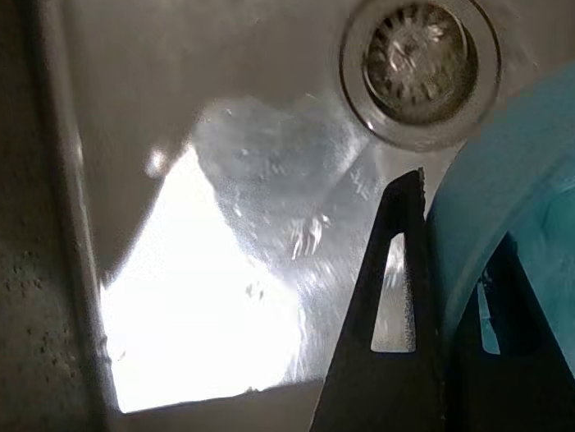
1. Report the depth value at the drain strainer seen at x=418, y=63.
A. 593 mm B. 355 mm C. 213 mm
B.
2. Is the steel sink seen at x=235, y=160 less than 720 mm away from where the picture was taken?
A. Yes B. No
A.
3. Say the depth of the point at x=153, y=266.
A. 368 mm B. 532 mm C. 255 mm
A.
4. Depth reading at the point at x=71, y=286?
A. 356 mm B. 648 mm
A.
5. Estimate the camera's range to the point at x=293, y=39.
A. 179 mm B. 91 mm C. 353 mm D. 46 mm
C.
